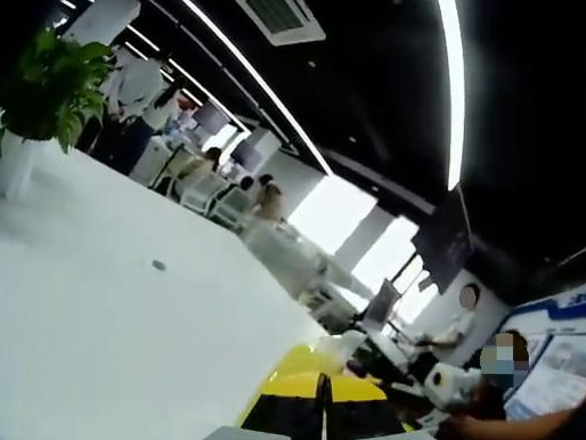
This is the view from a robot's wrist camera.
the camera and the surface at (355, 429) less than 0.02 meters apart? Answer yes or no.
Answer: No.
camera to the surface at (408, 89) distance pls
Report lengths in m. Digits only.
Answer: 2.251
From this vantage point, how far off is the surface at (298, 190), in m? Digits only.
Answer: 6.233
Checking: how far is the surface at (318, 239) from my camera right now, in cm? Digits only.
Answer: 557.8
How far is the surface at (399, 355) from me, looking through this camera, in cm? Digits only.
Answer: 93.1
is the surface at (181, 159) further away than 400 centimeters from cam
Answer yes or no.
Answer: No.
